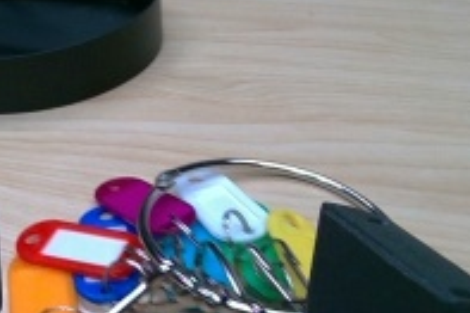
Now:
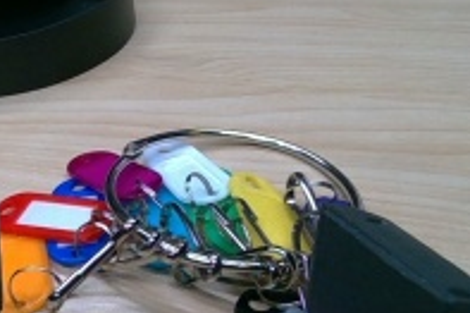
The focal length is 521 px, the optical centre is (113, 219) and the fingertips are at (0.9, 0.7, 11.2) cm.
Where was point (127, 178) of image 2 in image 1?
[160, 211]
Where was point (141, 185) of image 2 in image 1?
[175, 219]
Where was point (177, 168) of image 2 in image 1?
[210, 200]
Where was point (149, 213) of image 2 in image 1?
[183, 251]
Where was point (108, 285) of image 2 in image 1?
out of view
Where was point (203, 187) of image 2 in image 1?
[240, 224]
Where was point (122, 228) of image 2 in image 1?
[158, 269]
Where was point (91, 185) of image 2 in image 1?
[122, 215]
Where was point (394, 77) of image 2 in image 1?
[435, 110]
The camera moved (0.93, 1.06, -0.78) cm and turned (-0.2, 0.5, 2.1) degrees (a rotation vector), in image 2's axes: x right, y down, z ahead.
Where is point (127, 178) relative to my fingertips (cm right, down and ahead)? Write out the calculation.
Match in image 1: (160, 211)
Lens distortion: small
With the camera's turn undone = (160, 211) rotated by (0.2, -0.5, -2.1) degrees = (155, 208)
Disparity in y = 208 − 178 = 30 px
Pixels from centre = 208 − 219 = -11 px
Depth = (focal length × move down − pixels from centre × move ahead) ÷ disparity = (521 × 1.06 − (-11) × (-0.78)) ÷ 30 = (552.26 − 8.58) ÷ 30 = 543.68 ÷ 30 = 18.1 cm
Right of the camera = (x − centre x) × depth ÷ focal length = (127 − 113) × 18.1 ÷ 521 = 0.5 cm
Down from the camera = (y − centre y) × depth ÷ focal length = (178 − 219) × 18.1 ÷ 521 = -1.4 cm
Offset = (right, down, depth) − fingertips = (0.5, -1.4, 18.1) − (0.9, 0.7, 11.2) = (-0.4, -2.1, 6.9) cm
Between the fingers? no
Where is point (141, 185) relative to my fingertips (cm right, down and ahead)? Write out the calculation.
Match in image 1: (175, 219)
Lens distortion: small
With the camera's turn undone = (175, 219) rotated by (0.2, -0.5, -2.1) degrees = (170, 215)
Disparity in y = 215 − 185 = 30 px
Pixels from centre = 215 − 219 = -4 px
Depth = (focal length × move down − pixels from centre × move ahead) ÷ disparity = (521 × 1.06 − (-4) × (-0.78)) ÷ 30 = (552.26 − 3.12) ÷ 30 = 549.14 ÷ 30 = 18.3 cm
Right of the camera = (x − centre x) × depth ÷ focal length = (141 − 113) × 18.3 ÷ 521 = 1.0 cm
Down from the camera = (y − centre y) × depth ÷ focal length = (185 − 219) × 18.3 ÷ 521 = -1.2 cm
Offset = (right, down, depth) − fingertips = (1.0, -1.2, 18.3) − (0.9, 0.7, 11.2) = (0.1, -1.9, 7.1) cm
Between the fingers? no
